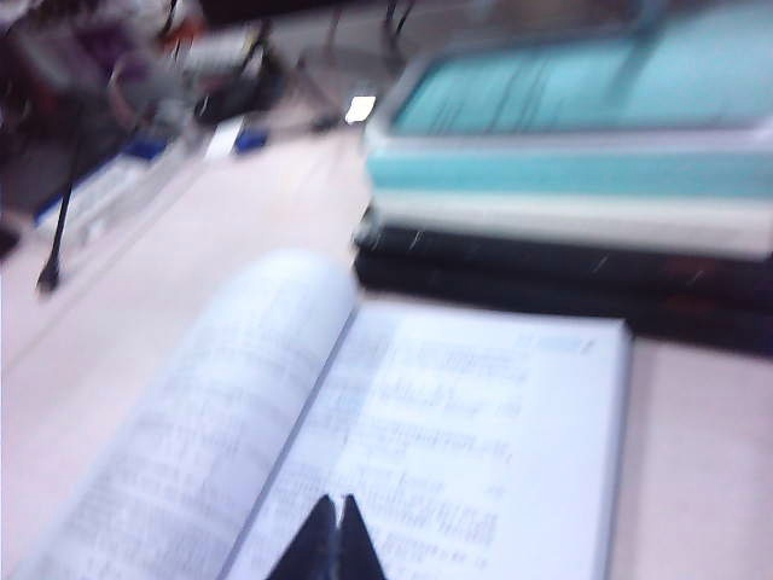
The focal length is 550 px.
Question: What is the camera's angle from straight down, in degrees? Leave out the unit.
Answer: 47

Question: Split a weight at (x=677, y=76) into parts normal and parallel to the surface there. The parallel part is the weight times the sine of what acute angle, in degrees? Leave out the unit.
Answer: 1

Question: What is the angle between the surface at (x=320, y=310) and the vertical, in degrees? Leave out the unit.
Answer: 29

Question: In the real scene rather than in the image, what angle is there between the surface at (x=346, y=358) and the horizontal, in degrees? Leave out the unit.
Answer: 5

